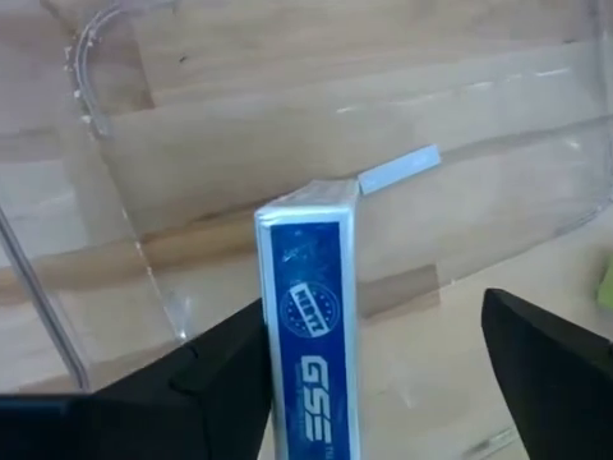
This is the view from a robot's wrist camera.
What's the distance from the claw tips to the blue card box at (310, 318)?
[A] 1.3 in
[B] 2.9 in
A
